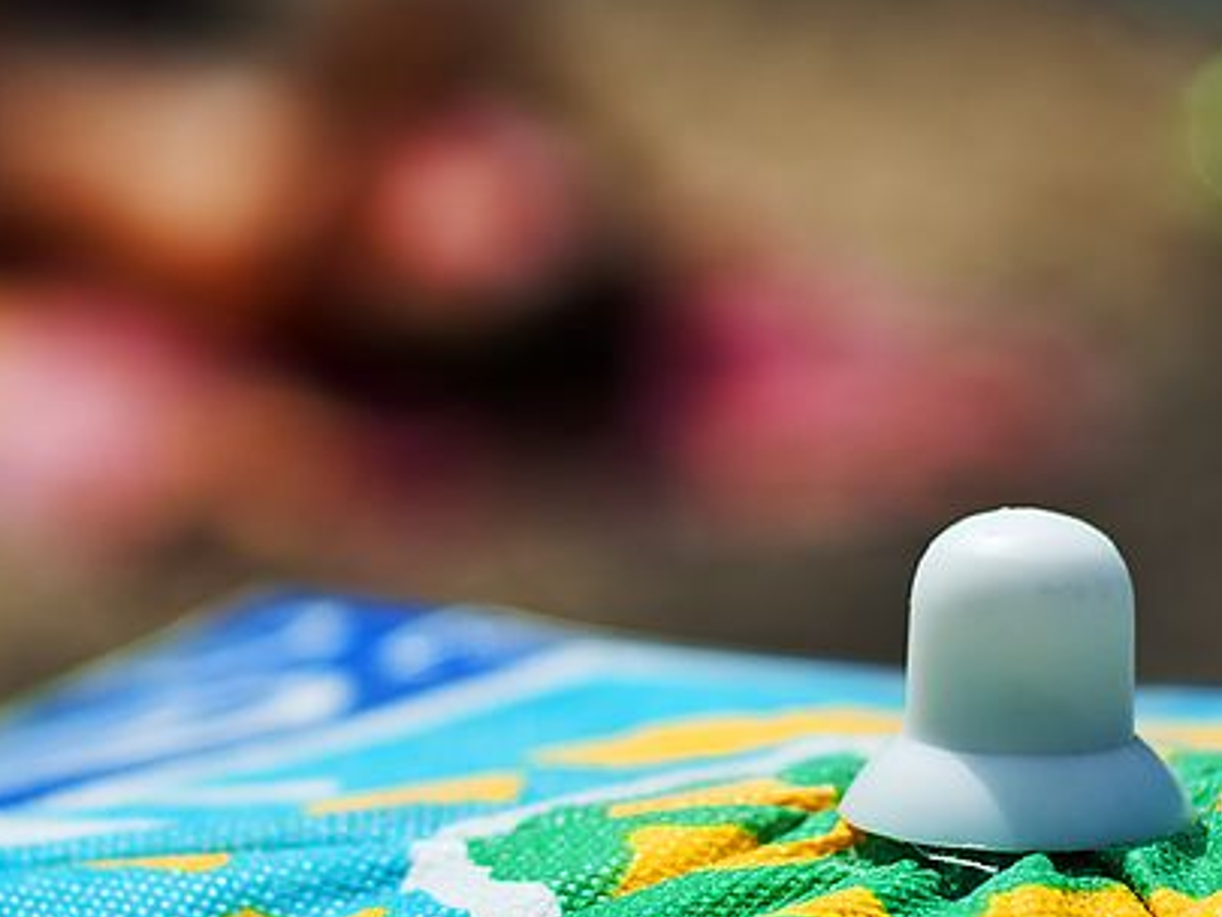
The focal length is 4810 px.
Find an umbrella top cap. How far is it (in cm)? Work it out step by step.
Pixel: (1018, 698)
Opposite edges: (1012, 849), (1027, 508)
Span in the image = √((1027 - 1012)² + (849 - 508)²) = 341 px
Actual span ≈ 4.3 cm
Distance = focal length × actual span / span in the image = 4810 × 4.3 / 341 = 60.7 cm
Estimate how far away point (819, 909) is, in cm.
59.3
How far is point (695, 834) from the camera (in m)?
0.617
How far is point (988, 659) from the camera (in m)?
0.603
